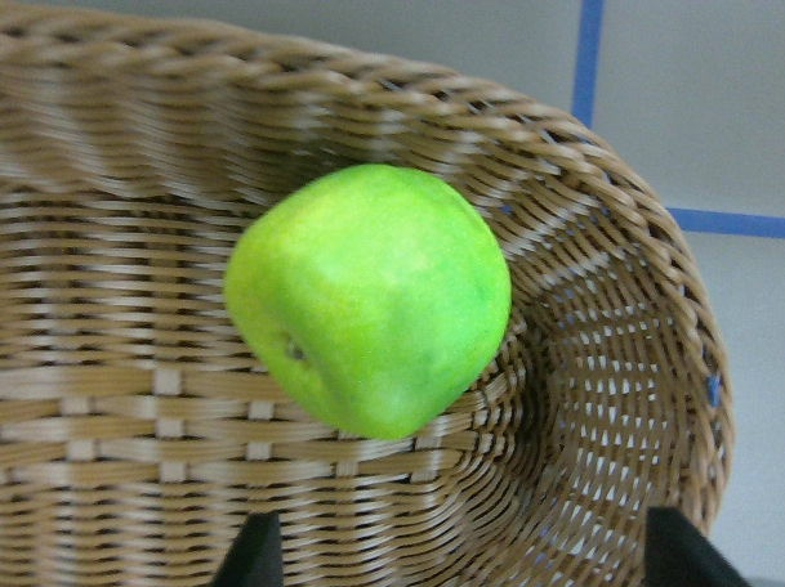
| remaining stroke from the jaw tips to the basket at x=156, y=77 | 12 millimeters. |
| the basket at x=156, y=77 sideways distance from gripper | Left: 81 millimeters. |
